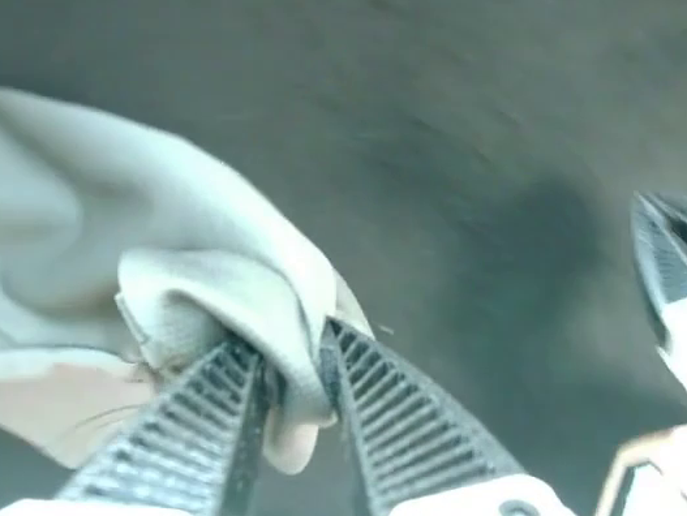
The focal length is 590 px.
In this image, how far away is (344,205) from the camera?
1.108ft

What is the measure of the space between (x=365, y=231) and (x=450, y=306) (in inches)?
2.51

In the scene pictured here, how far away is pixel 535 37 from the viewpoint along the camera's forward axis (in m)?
0.305

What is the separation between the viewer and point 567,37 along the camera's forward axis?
0.299 m

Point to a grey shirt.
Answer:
(107, 232)

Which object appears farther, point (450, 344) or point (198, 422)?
point (450, 344)

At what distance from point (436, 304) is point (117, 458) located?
0.241 metres

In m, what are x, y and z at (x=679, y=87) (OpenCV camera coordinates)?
(0.163, -0.082, 0.279)

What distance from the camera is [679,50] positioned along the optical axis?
280mm

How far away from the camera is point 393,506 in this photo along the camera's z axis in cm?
8.3

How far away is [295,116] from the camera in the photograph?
351 mm

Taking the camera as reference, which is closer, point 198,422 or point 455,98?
point 198,422

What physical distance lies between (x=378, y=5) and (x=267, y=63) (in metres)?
0.074

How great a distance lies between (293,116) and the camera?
0.351 metres

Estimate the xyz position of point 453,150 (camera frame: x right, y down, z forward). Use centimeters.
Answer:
(5.9, -5.8, 31.7)

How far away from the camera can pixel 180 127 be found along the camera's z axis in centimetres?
37.8

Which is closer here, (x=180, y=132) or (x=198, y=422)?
(x=198, y=422)

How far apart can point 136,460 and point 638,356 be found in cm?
25.8
